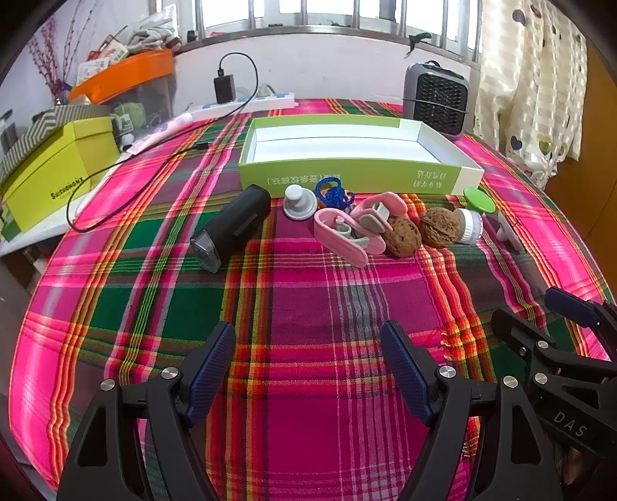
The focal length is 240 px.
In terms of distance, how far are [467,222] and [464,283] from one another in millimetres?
46

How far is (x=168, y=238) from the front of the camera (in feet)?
0.56

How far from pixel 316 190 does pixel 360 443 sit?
164 mm

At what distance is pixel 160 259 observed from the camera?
0.16 meters

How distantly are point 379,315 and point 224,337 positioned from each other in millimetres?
82

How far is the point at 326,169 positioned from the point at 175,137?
0.34 m

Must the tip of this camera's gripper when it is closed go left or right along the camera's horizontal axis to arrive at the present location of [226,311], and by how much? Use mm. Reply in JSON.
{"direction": "left", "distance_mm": 47}

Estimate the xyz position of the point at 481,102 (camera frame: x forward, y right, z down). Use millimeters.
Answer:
(477, 552, -510)

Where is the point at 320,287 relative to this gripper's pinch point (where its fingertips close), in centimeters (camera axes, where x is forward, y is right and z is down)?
(0.9, 0.7, -2.0)

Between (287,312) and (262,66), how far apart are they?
656 mm

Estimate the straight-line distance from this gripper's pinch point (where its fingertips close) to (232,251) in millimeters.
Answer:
67

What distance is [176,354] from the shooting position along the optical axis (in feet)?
0.36

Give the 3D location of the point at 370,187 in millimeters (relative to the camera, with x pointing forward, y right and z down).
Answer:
(198, 55, -66)

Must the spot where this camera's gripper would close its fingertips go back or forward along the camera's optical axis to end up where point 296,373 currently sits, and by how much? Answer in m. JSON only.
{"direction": "back", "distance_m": 0.024}

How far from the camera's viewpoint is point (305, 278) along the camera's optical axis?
0.473 feet

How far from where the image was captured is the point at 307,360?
0.11 metres

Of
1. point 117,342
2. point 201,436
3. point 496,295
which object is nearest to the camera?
point 201,436

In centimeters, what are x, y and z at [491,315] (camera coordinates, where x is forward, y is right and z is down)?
(11.6, 11.7, 3.4)

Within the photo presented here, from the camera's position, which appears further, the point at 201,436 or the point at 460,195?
the point at 460,195

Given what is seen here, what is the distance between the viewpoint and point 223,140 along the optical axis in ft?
0.99

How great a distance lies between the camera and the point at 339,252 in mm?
153

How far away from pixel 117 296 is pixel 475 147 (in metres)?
0.57

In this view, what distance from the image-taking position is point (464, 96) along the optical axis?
0.835 feet

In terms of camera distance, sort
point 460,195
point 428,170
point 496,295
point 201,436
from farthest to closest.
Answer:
point 460,195
point 428,170
point 496,295
point 201,436

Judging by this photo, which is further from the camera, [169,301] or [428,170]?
[428,170]

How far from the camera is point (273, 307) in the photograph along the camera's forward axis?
131mm

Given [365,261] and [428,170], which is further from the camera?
[428,170]
